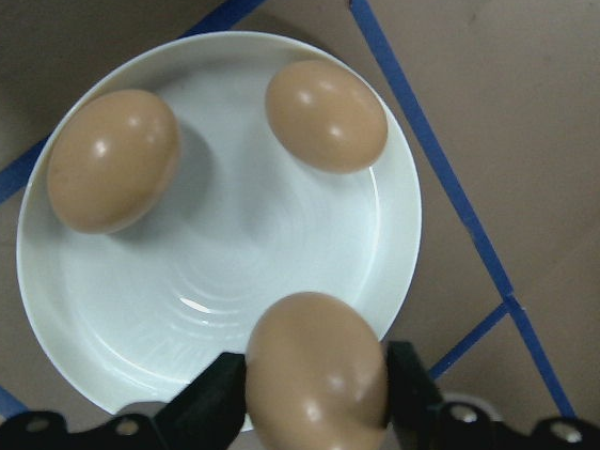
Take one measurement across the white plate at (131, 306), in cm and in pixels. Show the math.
True size ≈ 18.4 cm
Edges: (17, 266), (410, 150)
Size in the image = √((410 - 17)² + (266 - 150)²) = 410 px
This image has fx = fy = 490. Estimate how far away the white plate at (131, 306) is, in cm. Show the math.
Depth = focal length × true size / size in the image = 490 × 18.4 / 410 = 22.0 cm
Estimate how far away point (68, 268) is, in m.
0.212
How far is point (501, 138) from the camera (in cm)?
27.7
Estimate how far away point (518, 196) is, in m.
0.291
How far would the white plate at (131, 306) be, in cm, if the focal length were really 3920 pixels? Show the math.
Depth = focal length × true size / size in the image = 3920 × 18.4 / 410 = 175.9 cm
